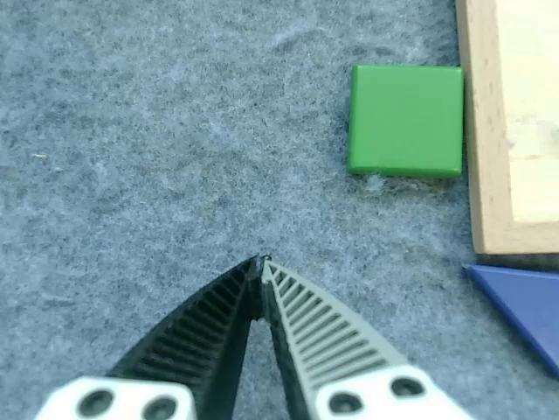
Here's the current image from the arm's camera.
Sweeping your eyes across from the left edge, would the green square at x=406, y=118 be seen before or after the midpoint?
after
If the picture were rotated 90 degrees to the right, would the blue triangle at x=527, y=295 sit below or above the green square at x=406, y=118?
below
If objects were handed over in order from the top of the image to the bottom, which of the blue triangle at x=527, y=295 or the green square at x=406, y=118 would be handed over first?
the green square
